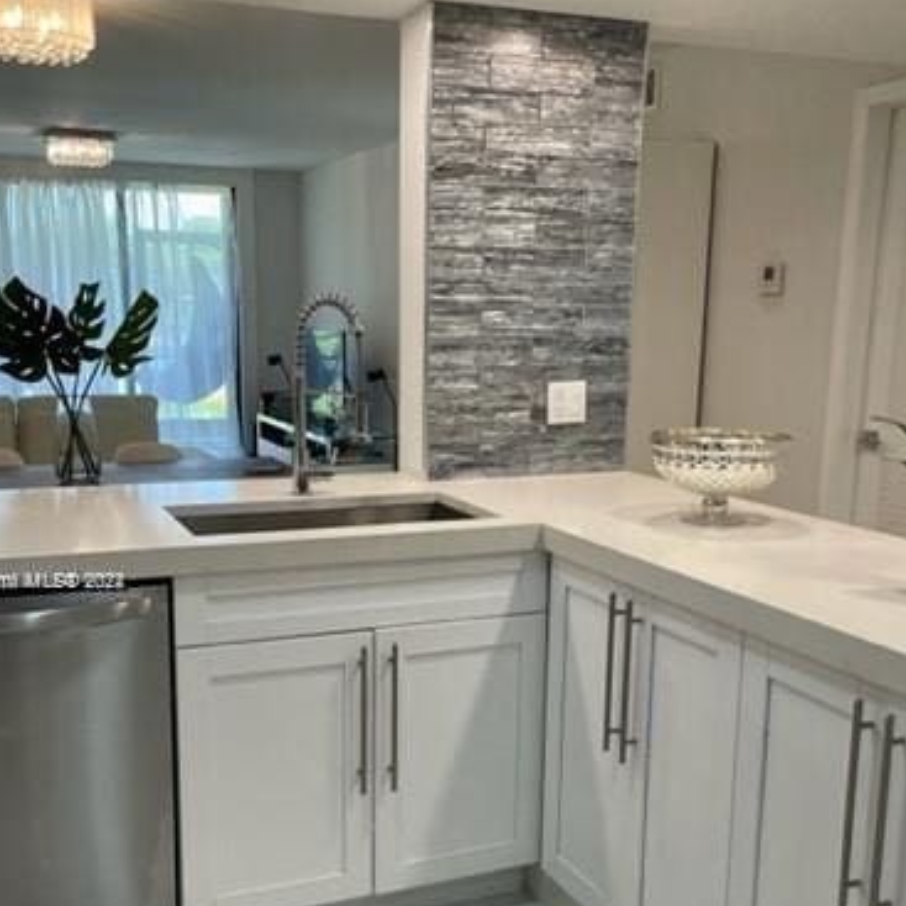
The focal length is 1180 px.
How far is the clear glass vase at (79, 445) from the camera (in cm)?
437.5
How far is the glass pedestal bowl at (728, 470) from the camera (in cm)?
226.8
